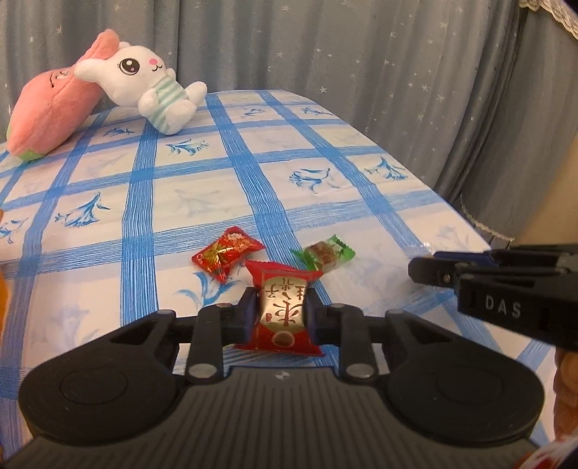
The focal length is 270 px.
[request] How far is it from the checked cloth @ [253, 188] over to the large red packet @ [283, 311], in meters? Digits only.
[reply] 0.160
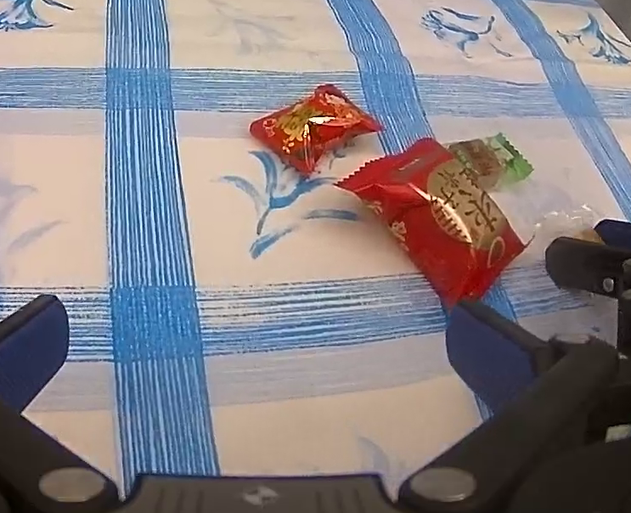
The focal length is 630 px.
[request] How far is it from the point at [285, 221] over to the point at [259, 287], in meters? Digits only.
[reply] 0.032
